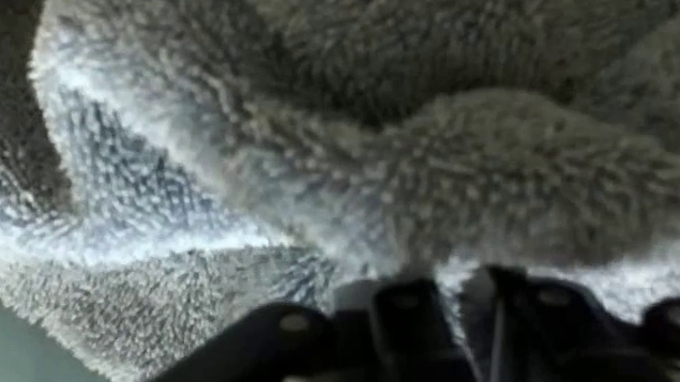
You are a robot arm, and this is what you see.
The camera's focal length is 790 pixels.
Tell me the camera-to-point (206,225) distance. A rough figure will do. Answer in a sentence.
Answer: Relative to the camera, point (206,225) sits at a depth of 6 inches.
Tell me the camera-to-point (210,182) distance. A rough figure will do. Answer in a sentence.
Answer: Relative to the camera, point (210,182) sits at a depth of 5 inches.
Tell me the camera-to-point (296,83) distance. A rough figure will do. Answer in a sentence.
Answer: Relative to the camera, point (296,83) sits at a depth of 5 inches.
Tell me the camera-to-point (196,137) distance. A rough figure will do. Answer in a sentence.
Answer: Relative to the camera, point (196,137) sits at a depth of 5 inches.
